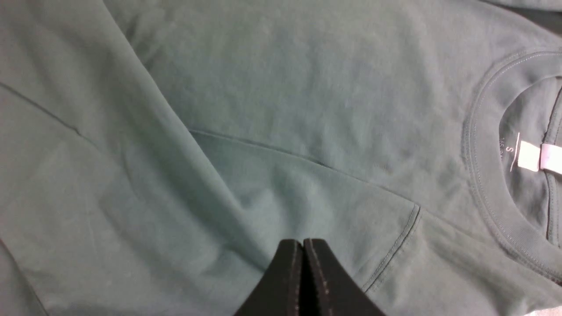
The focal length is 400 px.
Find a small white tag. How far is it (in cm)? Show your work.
Position in the image: (529, 152)
Edge pixels: (518, 154), (540, 158)
Size in the image = sqrt((540 - 518)^2 + (158 - 154)^2) = 22 px
Real size ≈ 1.7 cm
Depth = focal length * real size / size in the image = 400 * 1.7 / 22 = 30.9 cm
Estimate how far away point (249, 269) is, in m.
0.261
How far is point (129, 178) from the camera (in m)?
0.263
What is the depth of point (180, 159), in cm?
26.5
